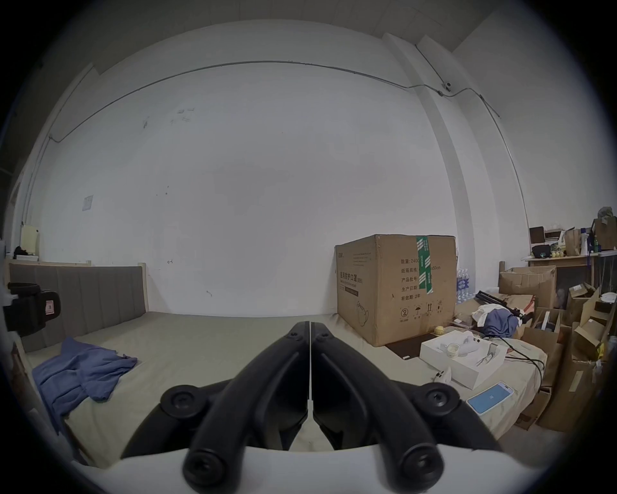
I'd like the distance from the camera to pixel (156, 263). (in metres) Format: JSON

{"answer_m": 1.10}

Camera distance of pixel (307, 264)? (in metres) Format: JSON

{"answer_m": 1.30}

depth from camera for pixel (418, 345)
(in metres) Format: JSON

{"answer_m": 0.63}

